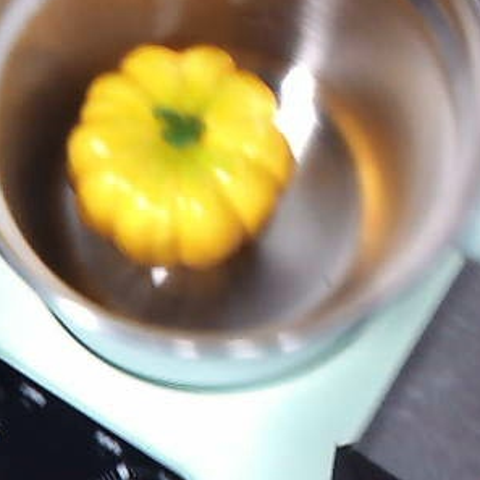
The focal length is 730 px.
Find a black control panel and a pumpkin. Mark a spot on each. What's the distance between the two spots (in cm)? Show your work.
Black control panel: pixel (34, 479), depth ≈ 26.5 cm
Pumpkin: pixel (180, 155), depth ≈ 24.1 cm
Gap across the image ≈ 12.4 cm
Depth gap = 26.5 - 24.1 = 2.4 cm
Straight-line distance = √(gap across the image² + depth gap²) = √(12.4² + 2.4²) = 12.6 cm
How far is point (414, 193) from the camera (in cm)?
22.5
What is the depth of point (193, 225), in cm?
24.1
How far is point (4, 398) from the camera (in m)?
0.273
